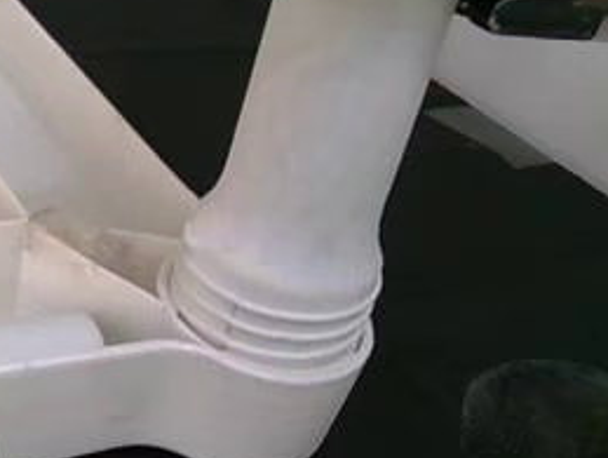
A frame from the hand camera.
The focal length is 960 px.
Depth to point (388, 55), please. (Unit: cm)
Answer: 19.3
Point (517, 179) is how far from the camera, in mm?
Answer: 453
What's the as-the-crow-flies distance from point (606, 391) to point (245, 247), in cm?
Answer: 13.4
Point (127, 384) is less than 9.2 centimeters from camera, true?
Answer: No.
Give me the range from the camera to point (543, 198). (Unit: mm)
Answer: 443
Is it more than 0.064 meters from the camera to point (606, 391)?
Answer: Yes.
